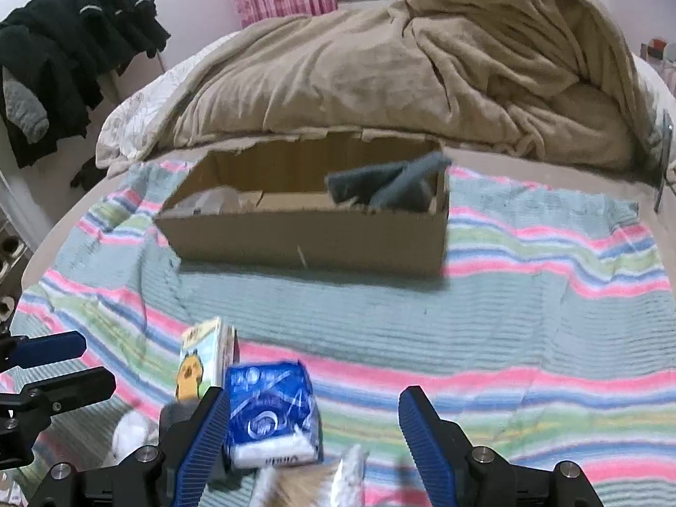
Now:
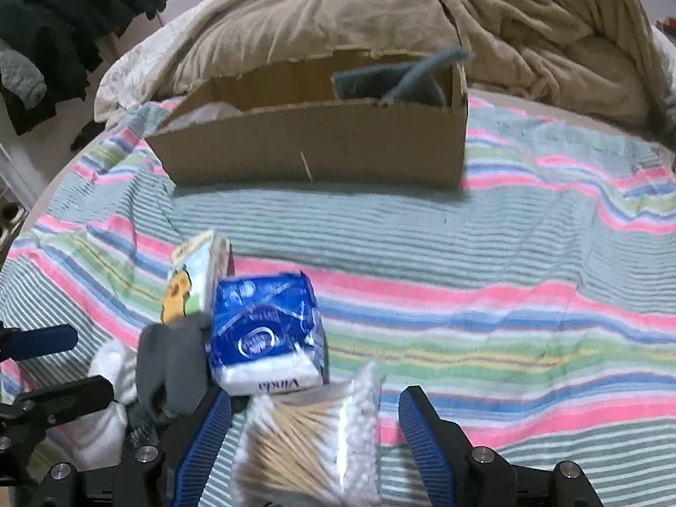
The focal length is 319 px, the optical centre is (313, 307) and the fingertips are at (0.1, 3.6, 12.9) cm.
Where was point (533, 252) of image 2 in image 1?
[502, 339]
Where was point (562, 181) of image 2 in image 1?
[537, 259]
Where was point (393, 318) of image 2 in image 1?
[376, 401]
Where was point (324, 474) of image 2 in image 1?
out of view
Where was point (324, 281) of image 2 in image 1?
[317, 367]
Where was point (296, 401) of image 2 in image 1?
[296, 473]
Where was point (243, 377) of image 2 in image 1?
[252, 454]
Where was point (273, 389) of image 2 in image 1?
[277, 463]
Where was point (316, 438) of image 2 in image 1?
[313, 503]
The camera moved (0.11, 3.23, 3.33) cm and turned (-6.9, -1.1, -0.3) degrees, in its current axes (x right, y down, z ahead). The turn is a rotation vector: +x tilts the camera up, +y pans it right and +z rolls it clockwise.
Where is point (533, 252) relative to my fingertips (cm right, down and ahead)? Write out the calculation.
In image 1: (502, 339)
Lens distortion: too large to triangulate
Estimated depth ≈ 15.5 cm
Right of the camera ≈ 13.1 cm
Down from the camera ≈ -3.3 cm
Offset = (right, down, depth) − fingertips = (13.1, -3.3, 15.5) − (0.1, 3.6, 12.9) = (13.0, -6.9, 2.6) cm
Between the fingers? no
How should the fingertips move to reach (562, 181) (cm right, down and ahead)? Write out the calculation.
In image 1: (537, 259)
Lens distortion: too large to triangulate
Estimated depth ≈ 17.7 cm
Right of the camera ≈ 19.3 cm
Down from the camera ≈ -9.8 cm
Offset = (right, down, depth) − fingertips = (19.3, -9.8, 17.7) − (0.1, 3.6, 12.9) = (19.2, -13.4, 4.8) cm
Between the fingers? no
